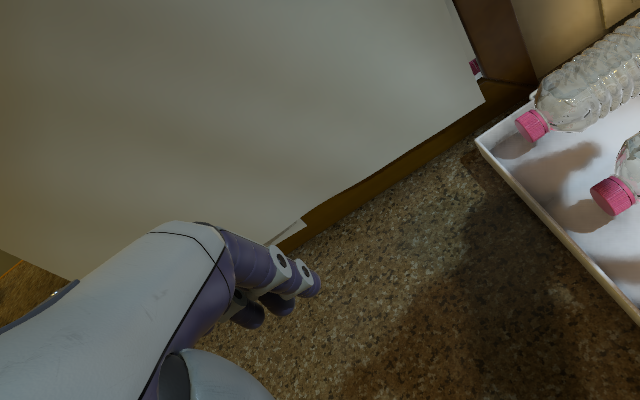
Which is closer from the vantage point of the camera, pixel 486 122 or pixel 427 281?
pixel 427 281

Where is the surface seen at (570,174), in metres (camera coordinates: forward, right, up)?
(0.453, 0.255, 0.026)

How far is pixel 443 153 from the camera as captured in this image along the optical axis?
56.8cm

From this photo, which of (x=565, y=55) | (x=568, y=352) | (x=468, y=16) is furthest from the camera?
(x=565, y=55)

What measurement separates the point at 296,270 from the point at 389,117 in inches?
13.42

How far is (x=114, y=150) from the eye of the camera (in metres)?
0.453

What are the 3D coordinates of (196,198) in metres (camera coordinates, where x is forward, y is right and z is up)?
(0.515, -0.143, 0.002)

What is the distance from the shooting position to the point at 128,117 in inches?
16.97

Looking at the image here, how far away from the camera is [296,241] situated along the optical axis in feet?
2.005

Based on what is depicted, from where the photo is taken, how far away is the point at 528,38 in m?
0.505

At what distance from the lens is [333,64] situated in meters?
0.440

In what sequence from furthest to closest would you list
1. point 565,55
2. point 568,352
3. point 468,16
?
point 565,55, point 468,16, point 568,352

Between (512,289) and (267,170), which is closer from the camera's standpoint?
(512,289)

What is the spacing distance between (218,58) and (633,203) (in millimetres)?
387

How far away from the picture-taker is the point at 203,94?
432 mm

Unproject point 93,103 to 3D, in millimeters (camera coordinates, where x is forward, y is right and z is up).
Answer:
(414, -211, 90)

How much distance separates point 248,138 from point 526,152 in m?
0.308

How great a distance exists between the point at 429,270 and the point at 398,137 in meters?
0.157

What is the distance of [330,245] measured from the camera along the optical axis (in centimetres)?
59.4

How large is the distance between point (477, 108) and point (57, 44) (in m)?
0.438

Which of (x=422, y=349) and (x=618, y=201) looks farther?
(x=422, y=349)

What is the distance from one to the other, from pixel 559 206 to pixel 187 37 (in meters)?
0.388

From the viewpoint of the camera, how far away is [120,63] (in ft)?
1.297
